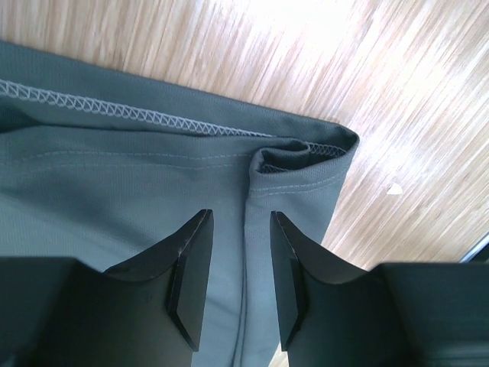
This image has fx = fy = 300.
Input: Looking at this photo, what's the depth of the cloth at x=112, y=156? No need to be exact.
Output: around 15cm
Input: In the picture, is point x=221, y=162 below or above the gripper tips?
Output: above
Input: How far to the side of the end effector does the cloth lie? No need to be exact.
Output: 6cm to the left
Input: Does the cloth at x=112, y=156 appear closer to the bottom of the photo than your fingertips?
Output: no
